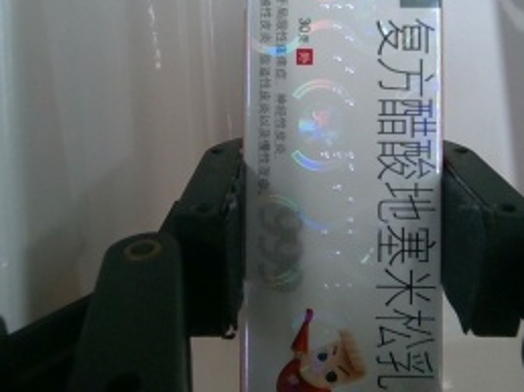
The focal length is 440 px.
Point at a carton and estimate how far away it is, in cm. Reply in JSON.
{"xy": [340, 157], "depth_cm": 8.8}
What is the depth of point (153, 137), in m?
0.189
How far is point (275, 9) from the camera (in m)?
0.090
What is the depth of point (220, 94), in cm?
19.0
